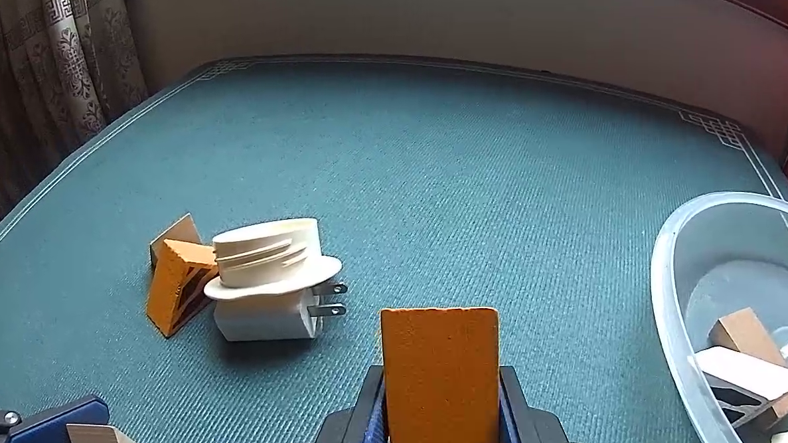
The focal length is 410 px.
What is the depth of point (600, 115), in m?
0.354
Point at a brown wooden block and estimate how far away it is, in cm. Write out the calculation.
Pixel: (441, 354)
Edge pixels: (387, 407), (498, 405)
Apparent size = √((498 − 387)² + (407 − 405)²) = 111 px
Actual size ≈ 2.9 cm
Distance = focal length × actual size / apparent size = 410 × 2.9 / 111 = 10.7 cm
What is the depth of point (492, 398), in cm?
10.2
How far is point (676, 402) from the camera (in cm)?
15.3
